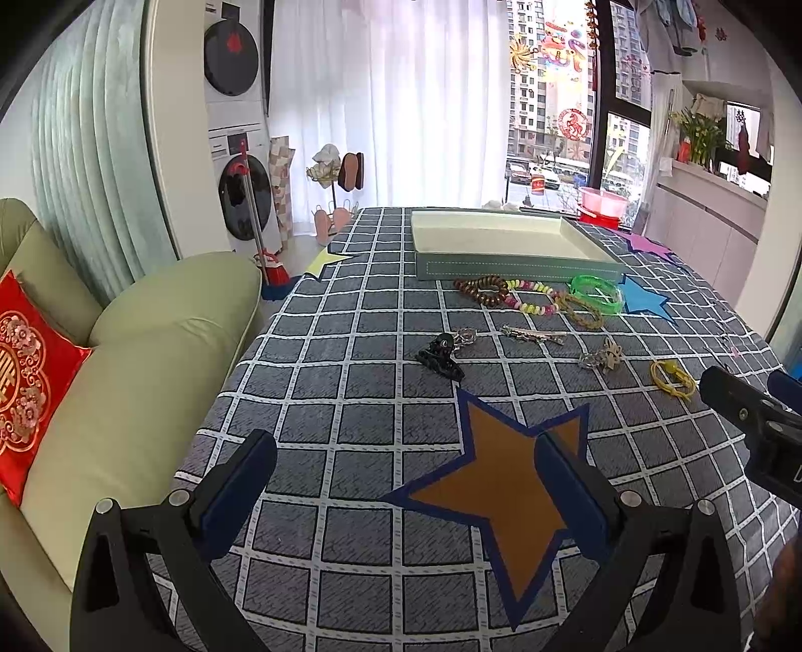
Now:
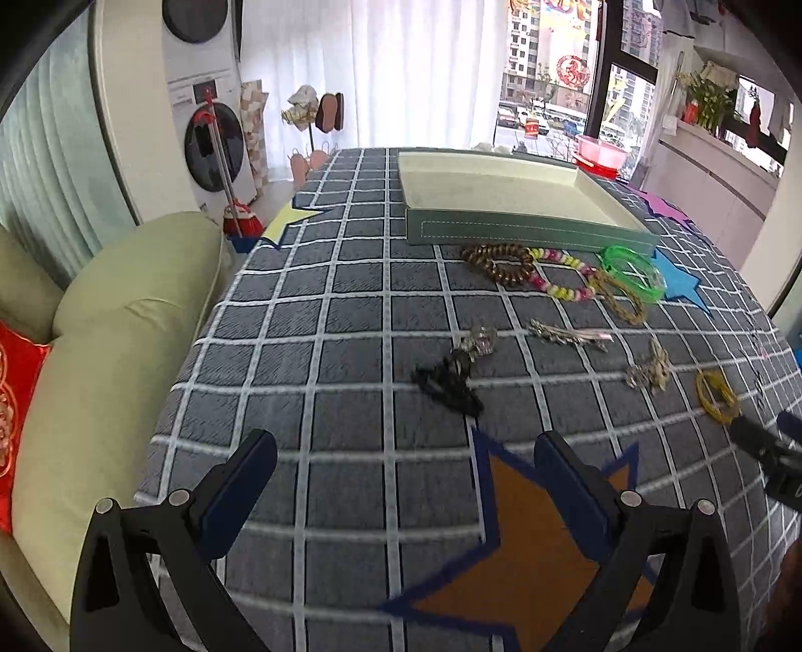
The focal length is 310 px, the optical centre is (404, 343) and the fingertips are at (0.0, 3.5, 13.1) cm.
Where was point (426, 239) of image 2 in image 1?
[430, 275]
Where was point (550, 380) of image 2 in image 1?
[515, 361]
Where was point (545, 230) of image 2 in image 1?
[523, 266]
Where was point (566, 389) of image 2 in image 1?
[527, 367]
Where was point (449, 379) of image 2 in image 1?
[440, 352]
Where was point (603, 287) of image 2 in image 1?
[566, 304]
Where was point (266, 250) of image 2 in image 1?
[310, 281]
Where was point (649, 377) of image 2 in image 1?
[600, 362]
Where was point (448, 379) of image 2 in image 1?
[439, 351]
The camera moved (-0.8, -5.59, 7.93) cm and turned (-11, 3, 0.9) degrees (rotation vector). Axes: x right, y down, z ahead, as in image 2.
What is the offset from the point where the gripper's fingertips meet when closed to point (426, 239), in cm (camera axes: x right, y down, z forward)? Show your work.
Match in image 1: (430, 275)
Lens distortion: too large to triangulate
Estimated depth ≈ 25.6 cm
Right of the camera ≈ 1.9 cm
Down from the camera ≈ -8.9 cm
Offset = (right, down, depth) - fingertips = (1.9, -8.9, 25.6) - (0.0, 3.5, 13.1) = (1.9, -12.4, 12.5) cm
Between the fingers? no
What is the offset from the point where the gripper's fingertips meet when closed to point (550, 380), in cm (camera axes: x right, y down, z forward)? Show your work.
Match in image 1: (515, 361)
Lens distortion: small
Corrected for the turn = (515, 361) rotated by (11, -3, -0.9) degrees = (498, 300)
Parallax in y = 300 - 380 = -80 px
Pixels from centre = 300 - 343 = -43 px
Depth = (focal length × move down - pixels from centre × move ahead) / parallax = (310 × (-5.59) - (-43) × 7.93) / (-80) = (-1732.9 - (-340.99)) / (-80) = -1391.91 / (-80) = 17.4 cm
Right of the camera ≈ 9.0 cm
Down from the camera ≈ 2.3 cm
Offset = (right, down, depth) - fingertips = (9.0, 2.3, 17.4) - (0.0, 3.5, 13.1) = (9.0, -1.2, 4.3) cm
Between the fingers? no
